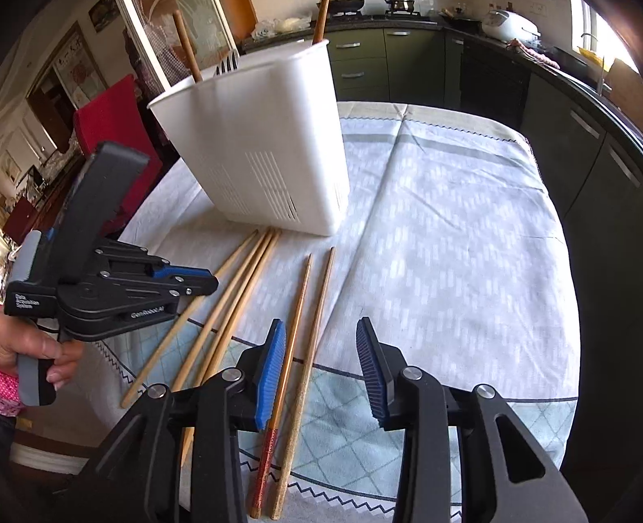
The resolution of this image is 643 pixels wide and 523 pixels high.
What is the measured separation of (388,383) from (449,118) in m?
0.40

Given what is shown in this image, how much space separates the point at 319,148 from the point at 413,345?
0.484 feet

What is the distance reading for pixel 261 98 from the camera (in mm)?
117

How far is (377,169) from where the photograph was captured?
0.27m

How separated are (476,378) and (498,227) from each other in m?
0.14

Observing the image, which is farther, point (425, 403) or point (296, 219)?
point (296, 219)

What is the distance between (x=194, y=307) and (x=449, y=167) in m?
0.31

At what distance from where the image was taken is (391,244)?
0.692ft

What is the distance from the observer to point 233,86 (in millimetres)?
112

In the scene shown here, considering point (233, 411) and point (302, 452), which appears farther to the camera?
point (302, 452)

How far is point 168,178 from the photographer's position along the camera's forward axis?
373 mm

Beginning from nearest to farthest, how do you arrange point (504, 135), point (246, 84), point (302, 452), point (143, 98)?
1. point (246, 84)
2. point (302, 452)
3. point (504, 135)
4. point (143, 98)

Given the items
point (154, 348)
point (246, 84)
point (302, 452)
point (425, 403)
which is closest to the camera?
point (425, 403)

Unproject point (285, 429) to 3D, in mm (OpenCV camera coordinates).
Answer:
(-25, 117, 147)

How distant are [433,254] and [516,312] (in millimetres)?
90

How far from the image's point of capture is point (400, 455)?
0.12m

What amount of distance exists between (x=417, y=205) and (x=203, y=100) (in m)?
0.20

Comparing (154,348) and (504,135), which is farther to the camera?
(504,135)

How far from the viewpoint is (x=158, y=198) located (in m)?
0.34

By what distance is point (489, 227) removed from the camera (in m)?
0.20

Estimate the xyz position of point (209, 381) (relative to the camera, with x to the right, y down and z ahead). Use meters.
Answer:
(-0.037, 0.040, 0.071)

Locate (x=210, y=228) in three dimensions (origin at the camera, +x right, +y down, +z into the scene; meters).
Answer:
(-0.128, -0.039, 0.270)

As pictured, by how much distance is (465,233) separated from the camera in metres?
0.20
